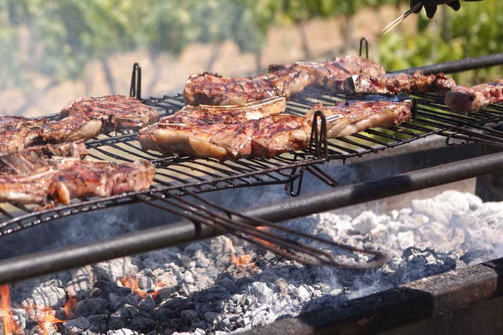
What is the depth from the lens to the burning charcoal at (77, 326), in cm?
352.1
